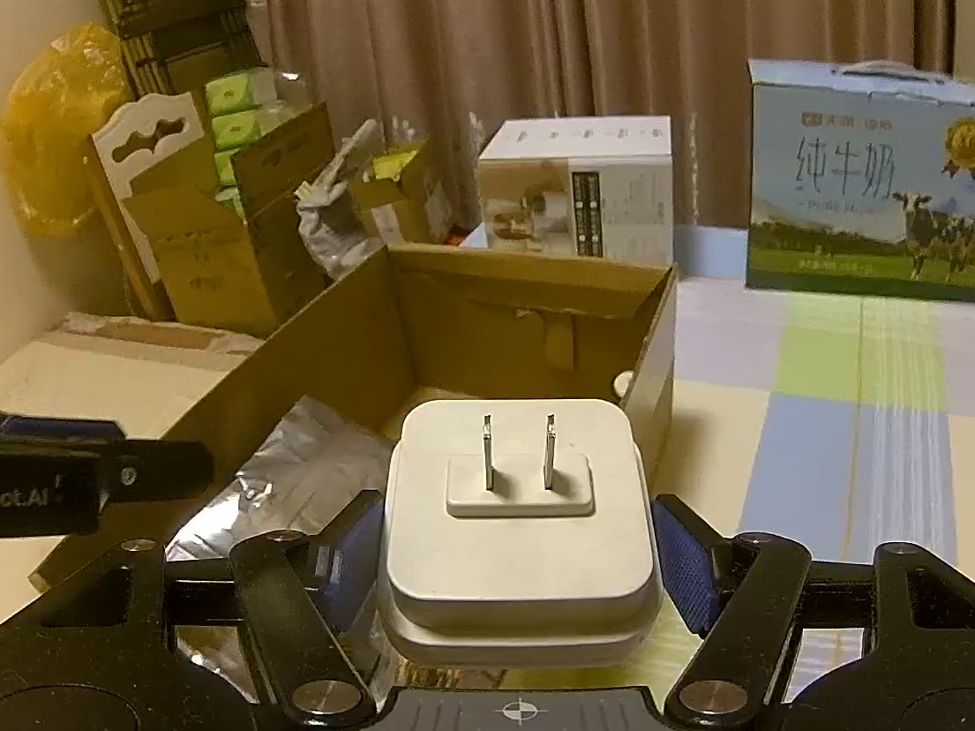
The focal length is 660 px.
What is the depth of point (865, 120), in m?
0.485
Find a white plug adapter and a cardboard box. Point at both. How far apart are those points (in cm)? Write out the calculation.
White plug adapter: pixel (518, 524), depth ~ 11.7 cm
Cardboard box: pixel (572, 185), depth ~ 59.3 cm
Gap in the image plane ~ 18.9 cm
Depth gap = 59.3 - 11.7 = 47.6 cm
Total distance = sqrt(gap in the image plane**2 + depth gap**2) = sqrt(18.9**2 + 47.6**2) = 51.2 cm
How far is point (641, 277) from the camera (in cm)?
40.2
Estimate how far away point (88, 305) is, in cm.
146.7
